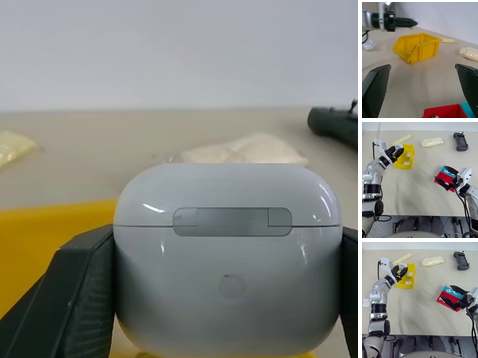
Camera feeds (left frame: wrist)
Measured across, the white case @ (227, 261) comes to forty-nine millimetres.
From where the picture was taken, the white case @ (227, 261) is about eighty-six millimetres away.
